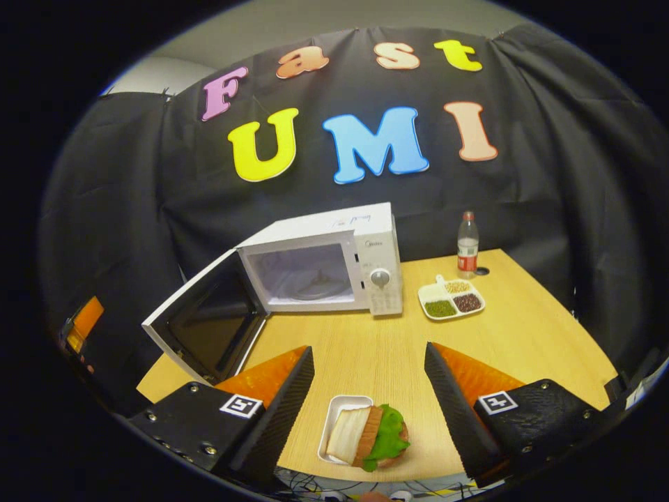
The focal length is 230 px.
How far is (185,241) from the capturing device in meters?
0.95

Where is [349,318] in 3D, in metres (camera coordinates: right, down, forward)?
(0.035, 0.195, 0.548)

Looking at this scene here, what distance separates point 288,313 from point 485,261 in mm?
677

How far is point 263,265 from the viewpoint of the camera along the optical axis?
0.63m

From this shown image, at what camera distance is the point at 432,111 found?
24.46 inches

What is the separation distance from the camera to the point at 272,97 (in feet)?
2.28

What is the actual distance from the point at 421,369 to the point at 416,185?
660 mm

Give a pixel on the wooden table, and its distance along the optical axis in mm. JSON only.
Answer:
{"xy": [532, 334], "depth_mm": 293}

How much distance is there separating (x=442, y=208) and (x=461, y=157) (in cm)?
24.1

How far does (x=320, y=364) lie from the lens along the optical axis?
41.1cm

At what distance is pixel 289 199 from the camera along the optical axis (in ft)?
2.69

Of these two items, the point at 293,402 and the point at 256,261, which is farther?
the point at 256,261

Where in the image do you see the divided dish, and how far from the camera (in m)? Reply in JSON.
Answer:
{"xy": [451, 298], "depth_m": 0.501}

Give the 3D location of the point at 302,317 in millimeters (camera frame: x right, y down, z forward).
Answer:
(-92, 208, 594)

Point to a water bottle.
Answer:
(467, 245)

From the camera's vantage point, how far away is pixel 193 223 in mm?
903

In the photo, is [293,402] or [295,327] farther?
[295,327]

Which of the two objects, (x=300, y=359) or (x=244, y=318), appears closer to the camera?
(x=300, y=359)

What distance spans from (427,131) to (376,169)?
0.26 meters

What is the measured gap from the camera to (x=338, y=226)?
0.53 metres
